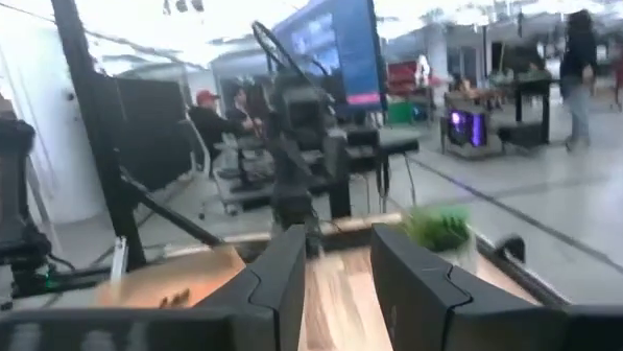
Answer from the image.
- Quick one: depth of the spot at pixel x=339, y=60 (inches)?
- Looks like 44.5 inches.
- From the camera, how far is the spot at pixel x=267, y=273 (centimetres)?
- Roughly 7.1 centimetres.
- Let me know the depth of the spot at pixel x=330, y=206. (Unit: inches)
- Roughly 42.3 inches from the viewpoint.
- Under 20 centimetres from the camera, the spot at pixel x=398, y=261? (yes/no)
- yes
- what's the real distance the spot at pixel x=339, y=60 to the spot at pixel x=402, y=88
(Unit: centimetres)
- Close to 391.0 centimetres.
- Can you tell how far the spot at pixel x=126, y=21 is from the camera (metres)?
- Close to 3.799 metres.
